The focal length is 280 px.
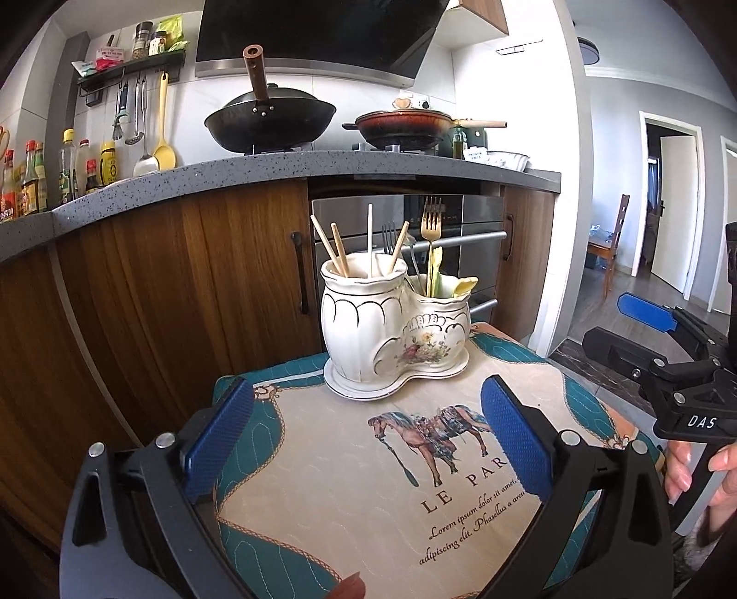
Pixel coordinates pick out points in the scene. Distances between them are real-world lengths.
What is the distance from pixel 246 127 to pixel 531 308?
1213 millimetres

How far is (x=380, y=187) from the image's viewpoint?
0.613 m

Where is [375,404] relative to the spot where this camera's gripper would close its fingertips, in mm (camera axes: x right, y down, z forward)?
(12, 81, 177)

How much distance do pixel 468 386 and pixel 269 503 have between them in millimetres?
260

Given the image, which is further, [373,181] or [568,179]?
[568,179]

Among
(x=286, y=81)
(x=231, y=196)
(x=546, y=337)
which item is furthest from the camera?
(x=546, y=337)

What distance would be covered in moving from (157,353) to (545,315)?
139.0 cm

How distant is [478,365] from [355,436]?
0.648 ft

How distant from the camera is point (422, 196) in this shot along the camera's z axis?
581mm

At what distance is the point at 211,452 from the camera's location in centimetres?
7.0

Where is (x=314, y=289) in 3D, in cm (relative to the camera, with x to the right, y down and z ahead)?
(-9.3, -2.5, 52.0)

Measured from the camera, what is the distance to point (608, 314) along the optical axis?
1486 millimetres

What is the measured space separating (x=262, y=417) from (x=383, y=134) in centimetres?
82.2

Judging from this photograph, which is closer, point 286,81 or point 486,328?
point 486,328

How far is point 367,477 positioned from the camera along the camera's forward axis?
0.221 metres

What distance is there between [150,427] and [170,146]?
0.837 meters

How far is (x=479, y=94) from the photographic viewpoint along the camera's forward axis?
1031 millimetres

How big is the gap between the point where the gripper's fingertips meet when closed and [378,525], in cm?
15.1

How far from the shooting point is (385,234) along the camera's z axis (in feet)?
1.839

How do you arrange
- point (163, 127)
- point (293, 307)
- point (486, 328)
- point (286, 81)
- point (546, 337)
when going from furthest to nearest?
point (546, 337) > point (286, 81) > point (163, 127) > point (293, 307) > point (486, 328)

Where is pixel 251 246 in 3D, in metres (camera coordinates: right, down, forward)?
(-0.186, -0.091, 0.433)

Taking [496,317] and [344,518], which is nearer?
[344,518]

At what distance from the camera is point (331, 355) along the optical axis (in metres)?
0.294

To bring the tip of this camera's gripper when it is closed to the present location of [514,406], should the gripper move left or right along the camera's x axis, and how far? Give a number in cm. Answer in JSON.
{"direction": "right", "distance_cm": 5.2}

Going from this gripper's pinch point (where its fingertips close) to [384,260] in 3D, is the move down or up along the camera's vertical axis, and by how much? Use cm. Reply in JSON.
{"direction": "up", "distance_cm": 8.0}

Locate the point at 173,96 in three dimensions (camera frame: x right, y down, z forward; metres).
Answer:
(-0.642, -0.690, 0.595)

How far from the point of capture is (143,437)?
41.0 centimetres
